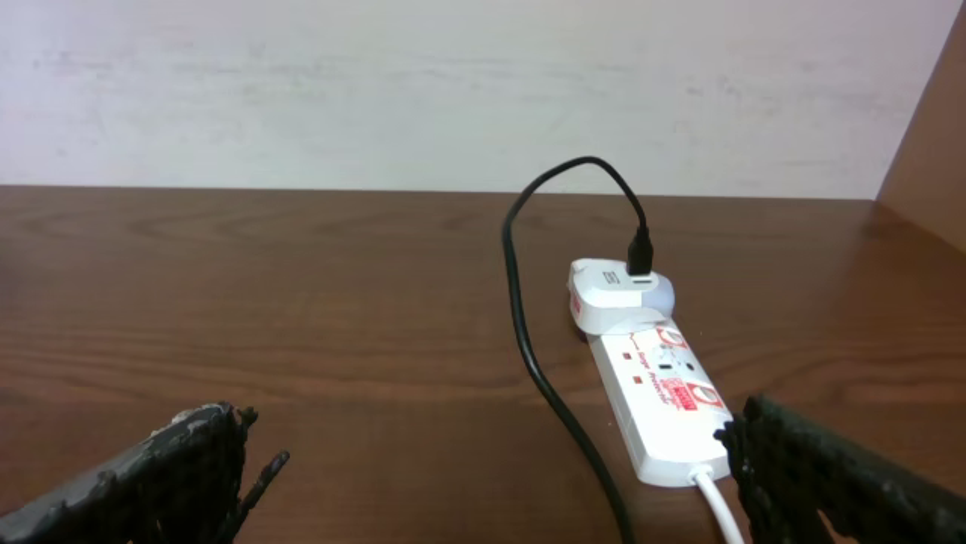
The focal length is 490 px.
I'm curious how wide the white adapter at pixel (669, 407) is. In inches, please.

approx. 2.5 inches

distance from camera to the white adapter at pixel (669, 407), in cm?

approx. 28.3 centimetres

